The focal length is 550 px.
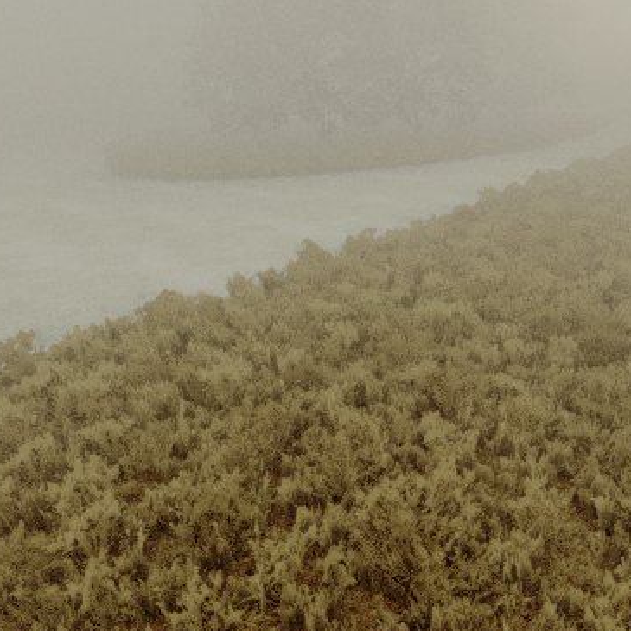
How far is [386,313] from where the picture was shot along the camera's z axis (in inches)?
355

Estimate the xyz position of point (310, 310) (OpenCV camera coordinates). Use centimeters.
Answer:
(-8, -11, 933)

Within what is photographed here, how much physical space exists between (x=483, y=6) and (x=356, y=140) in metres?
12.1

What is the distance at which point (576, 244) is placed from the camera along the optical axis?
11842 millimetres

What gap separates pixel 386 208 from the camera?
20.2 m

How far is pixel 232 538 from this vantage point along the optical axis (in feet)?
16.2

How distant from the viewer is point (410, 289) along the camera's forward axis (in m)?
10.9

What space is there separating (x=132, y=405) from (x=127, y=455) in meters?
0.63

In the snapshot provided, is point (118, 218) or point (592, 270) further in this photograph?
point (118, 218)

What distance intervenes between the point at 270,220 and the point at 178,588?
1598cm

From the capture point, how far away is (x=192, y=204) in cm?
2253

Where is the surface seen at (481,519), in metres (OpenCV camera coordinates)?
(1.57, 1.91, 5.22)

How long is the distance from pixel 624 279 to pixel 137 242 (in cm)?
1372

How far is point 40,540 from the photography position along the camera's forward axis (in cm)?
462

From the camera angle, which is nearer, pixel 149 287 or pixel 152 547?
pixel 152 547

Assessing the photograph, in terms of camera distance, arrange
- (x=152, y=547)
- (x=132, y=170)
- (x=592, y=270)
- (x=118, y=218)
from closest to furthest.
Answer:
(x=152, y=547)
(x=592, y=270)
(x=118, y=218)
(x=132, y=170)

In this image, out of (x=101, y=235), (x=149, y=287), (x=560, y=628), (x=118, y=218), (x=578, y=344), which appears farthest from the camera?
(x=118, y=218)

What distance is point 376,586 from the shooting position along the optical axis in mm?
4586

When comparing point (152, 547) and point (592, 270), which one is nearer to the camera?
point (152, 547)

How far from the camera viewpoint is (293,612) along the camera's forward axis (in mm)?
4290

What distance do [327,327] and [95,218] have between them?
15798 millimetres
